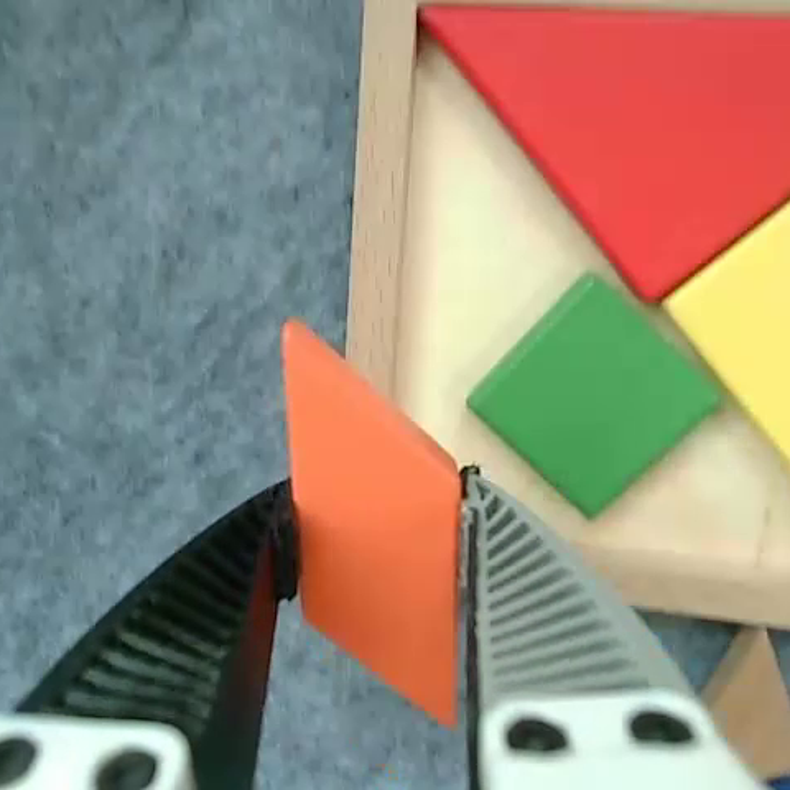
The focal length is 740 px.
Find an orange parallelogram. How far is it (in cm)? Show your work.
Pixel: (369, 558)
Edge pixels: (297, 527), (458, 517)
Size in the image = √((458 − 297)² + (527 − 517)²) = 161 px
Physical size ≈ 2.7 cm
Distance = focal length × physical size ÷ size in the image = 740 × 2.7 ÷ 161 = 12.4 cm
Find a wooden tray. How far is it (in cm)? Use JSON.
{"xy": [385, 198], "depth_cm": 14.6}
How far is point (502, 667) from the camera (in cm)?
8.3
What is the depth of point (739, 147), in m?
0.131
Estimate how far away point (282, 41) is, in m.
0.149
